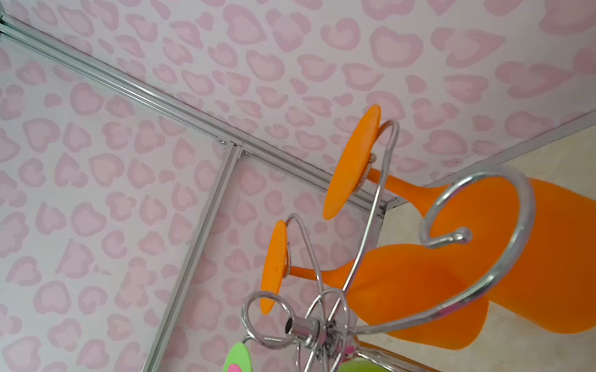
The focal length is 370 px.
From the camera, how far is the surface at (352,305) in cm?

30.9 centimeters

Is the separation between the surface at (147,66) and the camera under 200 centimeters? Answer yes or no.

Yes

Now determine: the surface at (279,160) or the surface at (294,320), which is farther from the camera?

The surface at (279,160)

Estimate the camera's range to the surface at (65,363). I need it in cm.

65.8 centimeters

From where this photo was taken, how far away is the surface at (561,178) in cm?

52.8 centimeters

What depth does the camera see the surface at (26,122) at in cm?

75.0 centimeters

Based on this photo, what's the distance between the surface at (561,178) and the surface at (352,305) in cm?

37.3 centimeters

